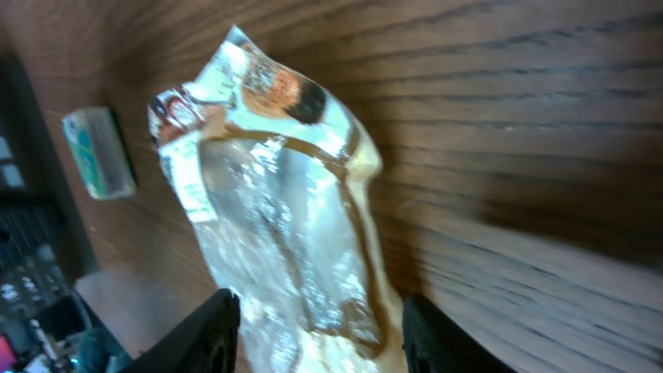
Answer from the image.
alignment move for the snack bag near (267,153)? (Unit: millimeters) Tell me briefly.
Go 23mm left and 30mm up.
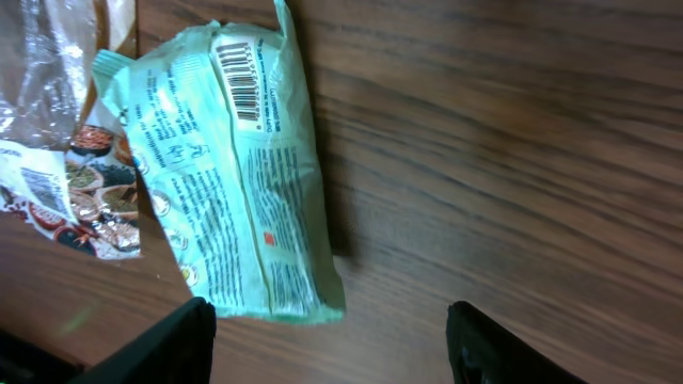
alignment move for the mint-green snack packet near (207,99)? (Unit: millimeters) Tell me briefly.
Go 44mm left and 51mm up.
